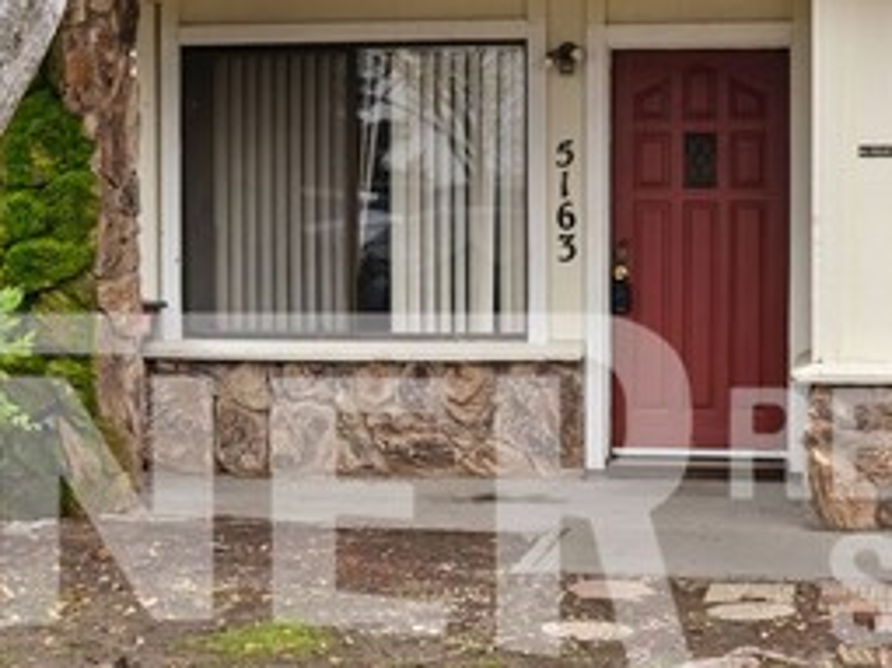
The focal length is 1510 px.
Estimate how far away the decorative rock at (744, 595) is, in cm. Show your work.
Opposite edges: (704, 594), (795, 594)
True span ≈ 33.6 cm
Span in the image = 795 - 704 = 91 px
Distance from the camera = focal length * true span / span in the image = 1510 * 33.6 / 91 = 557.5 cm
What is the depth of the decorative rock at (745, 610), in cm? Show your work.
Opposite edges: (706, 614), (796, 610)
True span ≈ 31.6 cm
Span in the image = sqrt((796 - 706)^2 + (614 - 610)^2) = 90 px
Distance from the camera = focal length * true span / span in the image = 1510 * 31.6 / 90 = 530.2 cm
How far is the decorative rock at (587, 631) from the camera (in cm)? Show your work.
Opposite edges: (543, 632), (633, 633)
True span ≈ 30.3 cm
Span in the image = sqrt((633 - 543)^2 + (633 - 632)^2) = 90 px
Distance from the camera = focal length * true span / span in the image = 1510 * 30.3 / 90 = 508.4 cm
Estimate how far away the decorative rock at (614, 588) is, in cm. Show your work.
Opposite edges: (569, 589), (660, 591)
True span ≈ 33.5 cm
Span in the image = sqrt((660 - 569)^2 + (591 - 589)^2) = 91 px
Distance from the camera = focal length * true span / span in the image = 1510 * 33.5 / 91 = 555.9 cm
